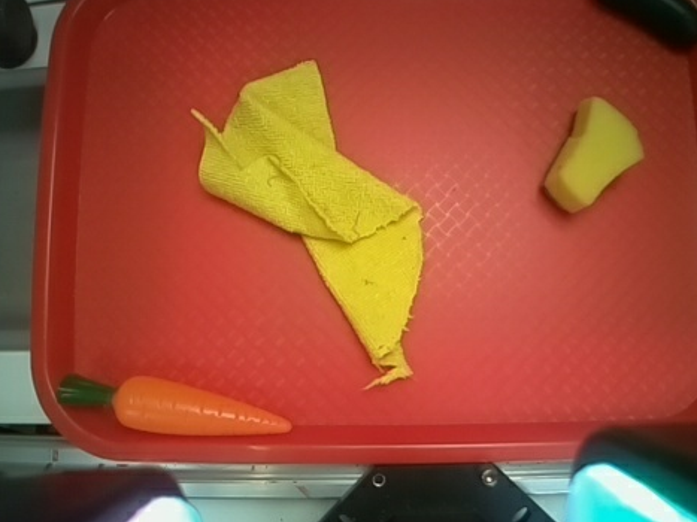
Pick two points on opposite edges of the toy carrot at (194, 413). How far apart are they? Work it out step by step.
Actual span ≈ 13.1 cm
Edge pixels: (59, 387), (286, 432)
Span in pixels = √((286 - 59)² + (432 - 387)²) = 231 px
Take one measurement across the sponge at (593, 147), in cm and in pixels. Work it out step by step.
Actual span ≈ 6.6 cm
Edge pixels: (548, 193), (625, 116)
Span in pixels = √((625 - 548)² + (193 - 116)²) = 109 px
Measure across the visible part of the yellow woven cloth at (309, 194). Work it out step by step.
Actual span ≈ 16.4 cm
Edge pixels: (239, 98), (406, 326)
Span in pixels = √((406 - 239)² + (326 - 98)²) = 283 px
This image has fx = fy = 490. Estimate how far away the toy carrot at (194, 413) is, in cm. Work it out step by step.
Depth = focal length · actual span / span in pixels = 490 · 13.1 / 231 = 27.8 cm
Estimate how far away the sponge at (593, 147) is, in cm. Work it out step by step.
Depth = focal length · actual span / span in pixels = 490 · 6.6 / 109 = 29.7 cm
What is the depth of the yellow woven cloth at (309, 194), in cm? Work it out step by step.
Depth = focal length · actual span / span in pixels = 490 · 16.4 / 283 = 28.4 cm
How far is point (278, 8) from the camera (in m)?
0.30
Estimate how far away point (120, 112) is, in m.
0.30
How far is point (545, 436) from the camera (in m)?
0.27
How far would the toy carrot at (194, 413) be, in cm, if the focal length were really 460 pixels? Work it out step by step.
Depth = focal length · actual span / span in pixels = 460 · 13.1 / 231 = 26.1 cm
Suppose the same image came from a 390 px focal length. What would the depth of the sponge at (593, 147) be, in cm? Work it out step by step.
Depth = focal length · actual span / span in pixels = 390 · 6.6 / 109 = 23.6 cm
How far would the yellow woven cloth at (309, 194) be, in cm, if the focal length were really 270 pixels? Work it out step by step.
Depth = focal length · actual span / span in pixels = 270 · 16.4 / 283 = 15.6 cm
